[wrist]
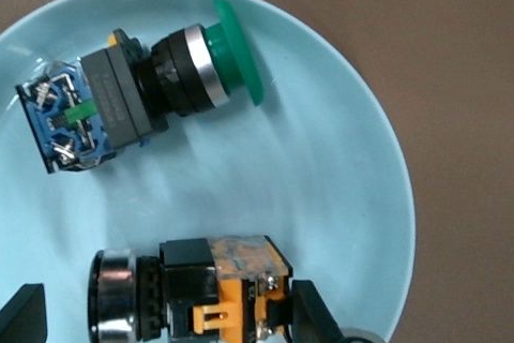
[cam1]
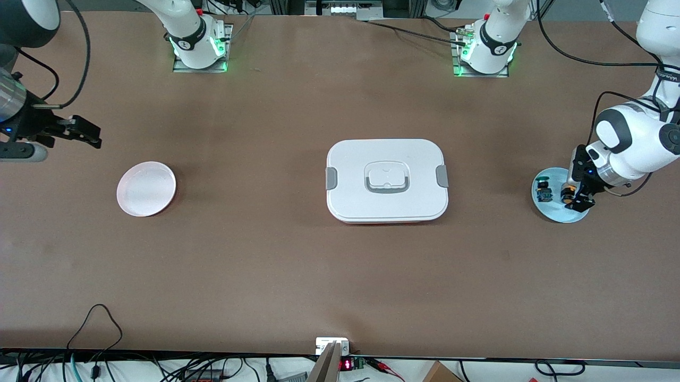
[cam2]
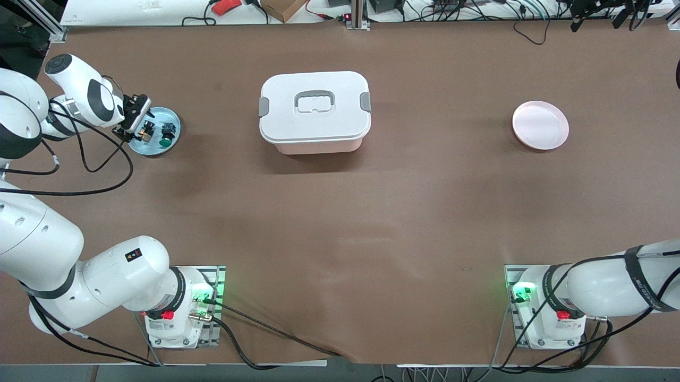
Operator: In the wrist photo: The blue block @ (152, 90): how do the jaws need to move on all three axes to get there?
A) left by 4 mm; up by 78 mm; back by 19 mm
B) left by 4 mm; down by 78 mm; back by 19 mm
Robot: A) left by 4 mm; up by 78 mm; back by 19 mm
